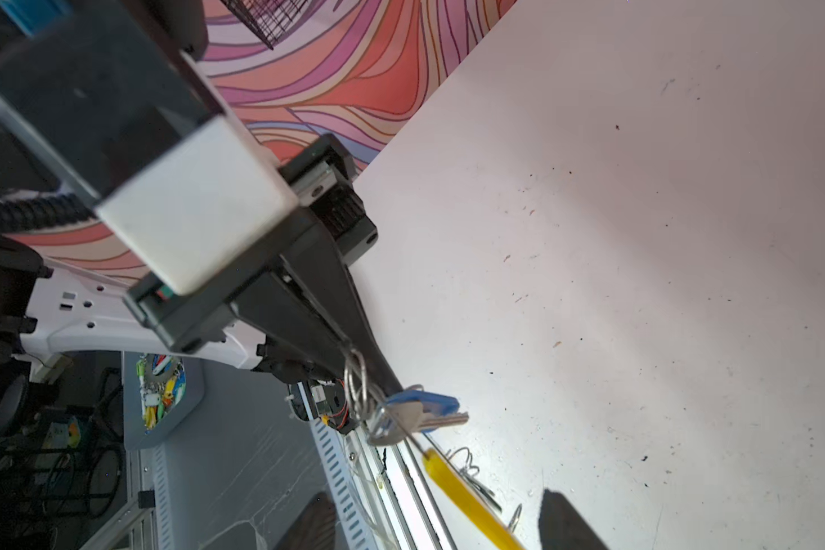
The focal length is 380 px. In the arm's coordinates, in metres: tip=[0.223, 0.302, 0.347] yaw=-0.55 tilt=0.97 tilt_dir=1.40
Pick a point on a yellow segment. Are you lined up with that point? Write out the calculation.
Yellow segment: pixel (479, 512)
Going straight down, the gripper lands at: (465, 506)
Error right in the image ≈ 0.002 m
Error up in the image ≈ -0.001 m
Image right, in the arm's axes = (cos(yaw), sin(yaw)) = (cos(-0.55), sin(-0.55)) = (0.853, -0.523)
Image up, in the arm's axes = (-sin(yaw), cos(yaw)) = (0.523, 0.853)
Move = error right * image right + error up * image up = 0.002 * (0.853, -0.523) + (-0.001) * (0.523, 0.853) = (0.001, -0.002) m
Target = tip + move = (0.223, 0.302) + (0.001, -0.002) = (0.224, 0.300) m
Length of the move = sqrt(0.001^2 + (-0.002)^2) = 0.002 m
Lined up (within 0.02 m)? 0.002 < 0.02, so yes
